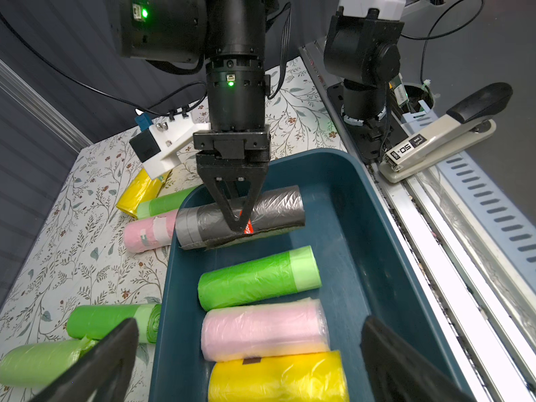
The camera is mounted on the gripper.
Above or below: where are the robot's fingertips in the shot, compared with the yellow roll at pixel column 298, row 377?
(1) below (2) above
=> (2)
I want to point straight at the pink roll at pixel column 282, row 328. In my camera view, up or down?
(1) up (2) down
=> (2)
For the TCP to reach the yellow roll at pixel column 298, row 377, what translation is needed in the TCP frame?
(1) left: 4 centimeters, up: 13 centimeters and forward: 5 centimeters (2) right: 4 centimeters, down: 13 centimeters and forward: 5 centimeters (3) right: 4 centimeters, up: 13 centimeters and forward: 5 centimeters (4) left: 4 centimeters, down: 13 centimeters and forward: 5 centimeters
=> (2)
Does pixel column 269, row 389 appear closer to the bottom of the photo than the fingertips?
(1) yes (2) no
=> (1)
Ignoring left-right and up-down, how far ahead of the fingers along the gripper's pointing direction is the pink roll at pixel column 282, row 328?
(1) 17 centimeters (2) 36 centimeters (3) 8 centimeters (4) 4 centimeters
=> (3)
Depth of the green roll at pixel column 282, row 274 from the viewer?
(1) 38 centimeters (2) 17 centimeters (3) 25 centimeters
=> (3)
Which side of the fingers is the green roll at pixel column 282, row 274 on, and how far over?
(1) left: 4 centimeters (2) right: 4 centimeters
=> (2)
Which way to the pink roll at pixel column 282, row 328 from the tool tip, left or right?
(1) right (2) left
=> (1)
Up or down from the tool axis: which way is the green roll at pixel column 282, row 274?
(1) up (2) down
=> (2)
